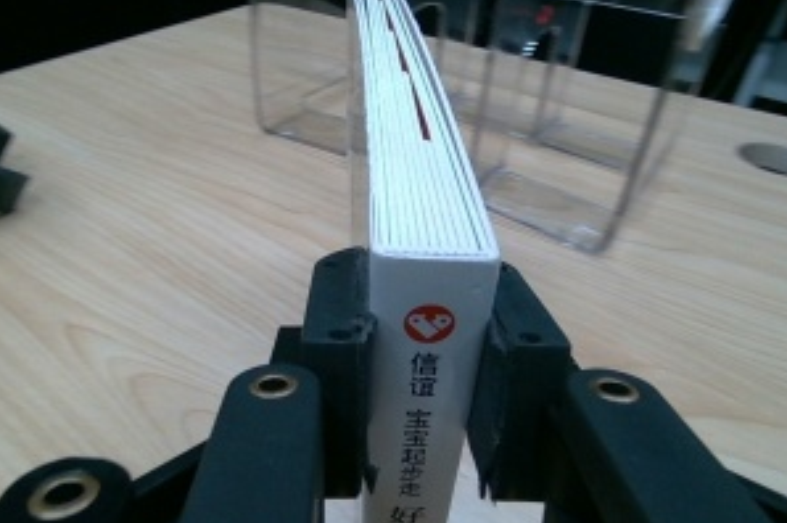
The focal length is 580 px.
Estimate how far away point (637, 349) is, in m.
0.24
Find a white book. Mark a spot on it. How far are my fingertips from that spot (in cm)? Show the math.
Where the fingertips would meet: pixel (408, 313), depth ≈ 11.2 cm
White book: pixel (431, 241), depth ≈ 7.4 cm
Ahead = object depth - fingertip depth = 7.4 - 11.2 = -3.8 cm
Right of the fingertips ≈ 0.0 cm
Down from the fingertips ≈ -1.1 cm
Distance = sqrt(ahead^2 + right^2 + down^2) = sqrt((-3.8)^2 + 0.0^2 + (-1.1)^2) = 4.0 cm
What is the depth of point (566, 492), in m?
0.07
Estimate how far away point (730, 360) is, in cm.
23.6
